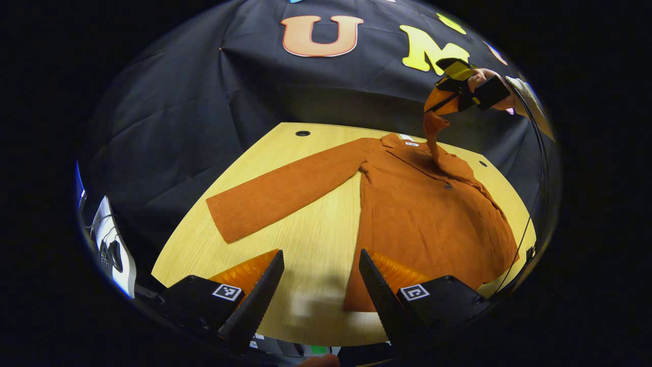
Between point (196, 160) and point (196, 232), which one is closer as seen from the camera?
point (196, 232)

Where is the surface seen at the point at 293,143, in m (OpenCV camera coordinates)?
(-0.095, -0.161, 0.490)

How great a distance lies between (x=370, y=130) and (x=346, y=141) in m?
0.176

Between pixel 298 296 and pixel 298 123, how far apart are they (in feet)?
2.233

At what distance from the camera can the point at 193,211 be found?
237mm

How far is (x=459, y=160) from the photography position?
1.431 feet

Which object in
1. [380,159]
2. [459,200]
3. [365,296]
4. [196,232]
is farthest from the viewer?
[380,159]

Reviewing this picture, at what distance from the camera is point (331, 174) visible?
13.95 inches

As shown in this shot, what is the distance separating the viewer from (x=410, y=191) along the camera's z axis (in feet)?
1.028

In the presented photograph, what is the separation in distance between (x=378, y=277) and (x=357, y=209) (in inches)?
7.49

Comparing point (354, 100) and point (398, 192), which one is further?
point (354, 100)

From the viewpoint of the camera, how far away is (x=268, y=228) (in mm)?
235

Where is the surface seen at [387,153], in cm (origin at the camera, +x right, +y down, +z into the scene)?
(19.2, -11.8, 44.9)

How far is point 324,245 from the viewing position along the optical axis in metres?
0.217

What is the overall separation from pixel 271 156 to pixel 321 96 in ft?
1.115

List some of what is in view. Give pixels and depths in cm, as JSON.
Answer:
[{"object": "yellow wooden table", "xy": [310, 240], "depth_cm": 22.3}, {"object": "rust-orange jacket", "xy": [427, 214], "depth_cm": 26.0}]

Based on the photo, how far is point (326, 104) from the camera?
548mm

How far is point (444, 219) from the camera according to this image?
24.7cm
